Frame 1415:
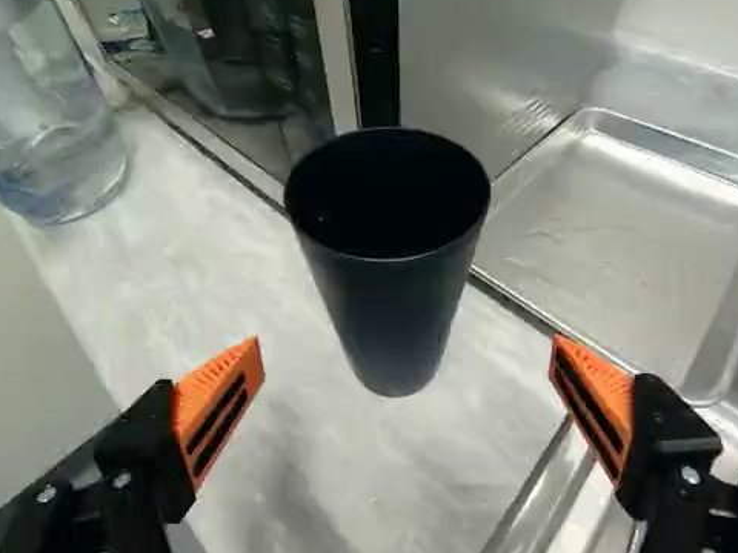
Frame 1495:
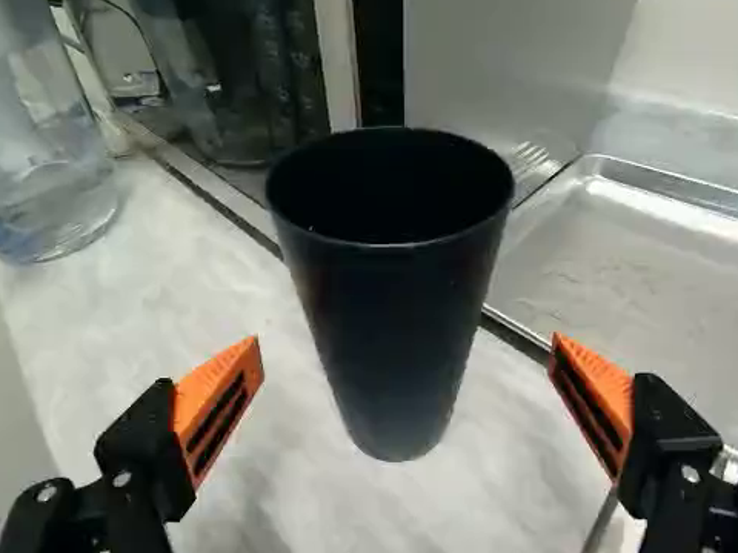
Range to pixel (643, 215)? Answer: 37.2 centimetres.
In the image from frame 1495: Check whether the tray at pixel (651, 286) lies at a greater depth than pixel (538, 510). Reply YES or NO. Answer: YES.
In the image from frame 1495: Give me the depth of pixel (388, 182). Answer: 17.2 centimetres.
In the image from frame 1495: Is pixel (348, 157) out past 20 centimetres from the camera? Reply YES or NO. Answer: NO.
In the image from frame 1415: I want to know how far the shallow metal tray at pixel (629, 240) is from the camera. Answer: 32.9 centimetres.
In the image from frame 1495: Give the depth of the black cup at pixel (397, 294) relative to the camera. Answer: 11.2 centimetres.
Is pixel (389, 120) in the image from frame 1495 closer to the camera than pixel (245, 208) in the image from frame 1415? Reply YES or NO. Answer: YES.
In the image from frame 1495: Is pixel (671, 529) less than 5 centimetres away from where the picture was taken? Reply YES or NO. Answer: NO.
